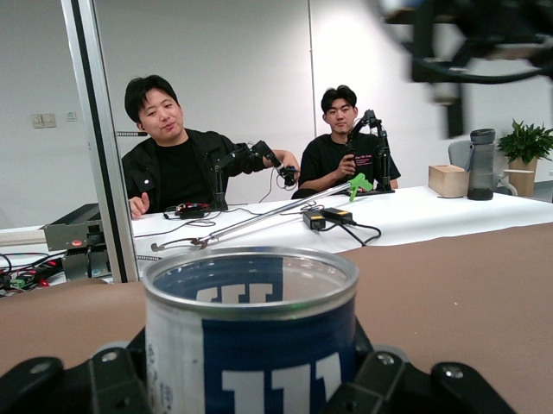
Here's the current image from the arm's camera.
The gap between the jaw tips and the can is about 3.3in.
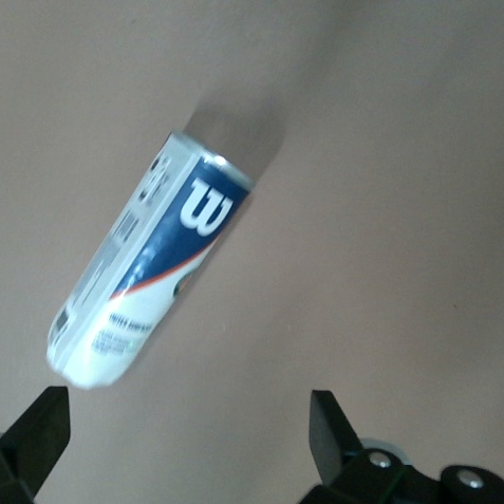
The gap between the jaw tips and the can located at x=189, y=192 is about 6.2in.
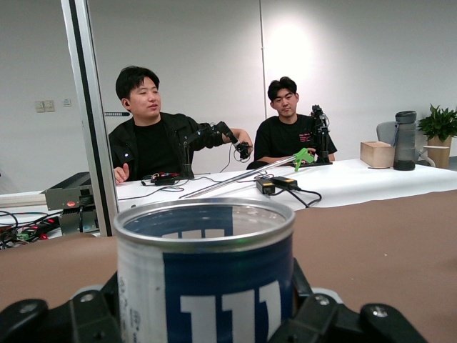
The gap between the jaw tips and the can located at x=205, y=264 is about 3.0in.
